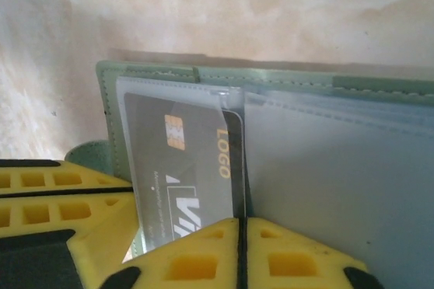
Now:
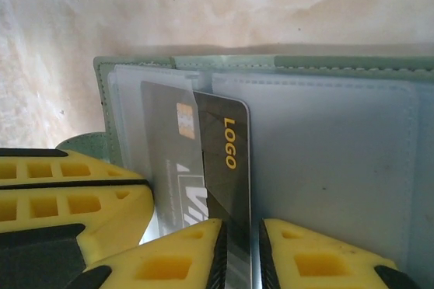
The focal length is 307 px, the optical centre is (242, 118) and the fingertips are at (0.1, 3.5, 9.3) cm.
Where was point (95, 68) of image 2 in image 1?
[97, 74]
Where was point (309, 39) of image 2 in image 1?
[379, 45]
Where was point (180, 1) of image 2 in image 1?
out of view
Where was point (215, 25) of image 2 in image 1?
[252, 23]
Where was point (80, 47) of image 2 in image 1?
[77, 43]
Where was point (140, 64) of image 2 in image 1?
[154, 74]
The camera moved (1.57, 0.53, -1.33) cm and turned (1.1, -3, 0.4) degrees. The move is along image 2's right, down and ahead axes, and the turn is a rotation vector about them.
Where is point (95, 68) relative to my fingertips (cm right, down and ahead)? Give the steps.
In image 1: (97, 74)
Lens distortion: small
Corrected for the turn = (97, 74) rotated by (-1.1, 3, -0.4) degrees = (116, 82)
Parallax in x = 116 - 95 = 21 px
Pixels from centre = 116 - 242 = -126 px
Depth = (focal length × move right - pixels from centre × move ahead) / parallax = (307 × 1.57 - (-126) × (-1.33)) / 21 = (481.99 - 167.58) / 21 = 314.41 / 21 = 15.0 cm
Right of the camera = (x - centre x) × depth / focal length = (95 - 242) × 15.0 / 307 = -7.2 cm
Down from the camera = (y - centre y) × depth / focal length = (68 - 118) × 15.0 / 307 = -2.4 cm
From the fingertips = (right, down, depth) - fingertips = (-7.2, -2.4, 15.0) - (0.1, 3.5, 9.3) = (-7.3, -5.9, 5.7) cm
Between the fingers? no
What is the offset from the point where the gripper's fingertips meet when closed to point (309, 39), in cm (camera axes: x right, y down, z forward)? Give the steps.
In image 1: (379, 45)
Lens distortion: small
Corrected for the turn = (379, 45) rotated by (-1.1, 3, -0.4) degrees = (398, 48)
Parallax in x = 398 - 309 = 89 px
Pixels from centre = 398 - 242 = 156 px
Depth = (focal length × move right - pixels from centre × move ahead) / parallax = (307 × 1.57 - 156 × (-1.33)) / 89 = (481.99 - (-207.48)) / 89 = 689.47 / 89 = 7.7 cm
Right of the camera = (x - centre x) × depth / focal length = (309 - 242) × 7.7 / 307 = 1.7 cm
Down from the camera = (y - centre y) × depth / focal length = (39 - 118) × 7.7 / 307 = -2.0 cm
From the fingertips = (right, down, depth) - fingertips = (1.7, -2.0, 7.7) - (0.1, 3.5, 9.3) = (1.6, -5.5, -1.6) cm
Between the fingers? no
